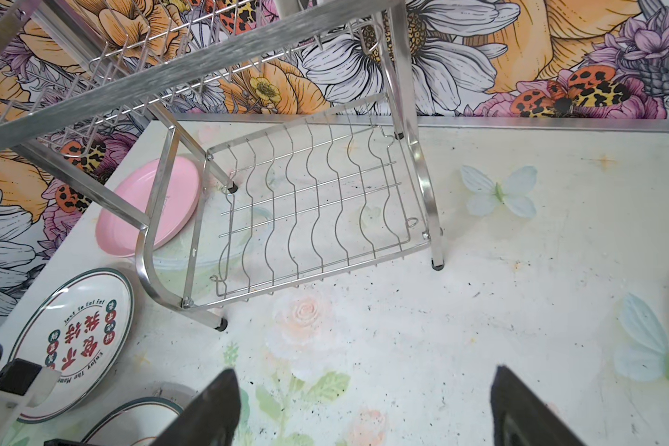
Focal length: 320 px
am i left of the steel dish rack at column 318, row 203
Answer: no
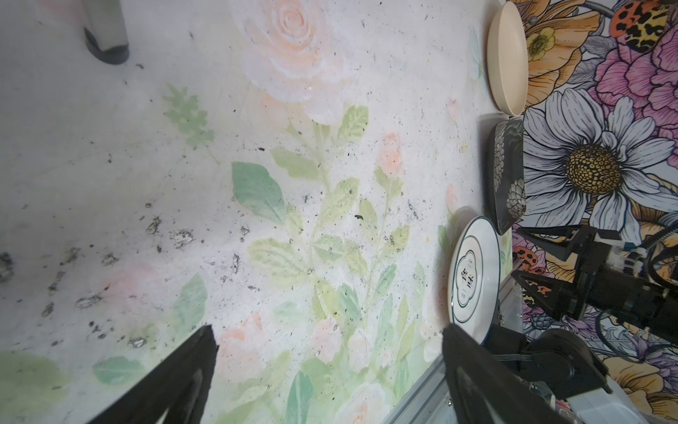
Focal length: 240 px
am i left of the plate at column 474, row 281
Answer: yes
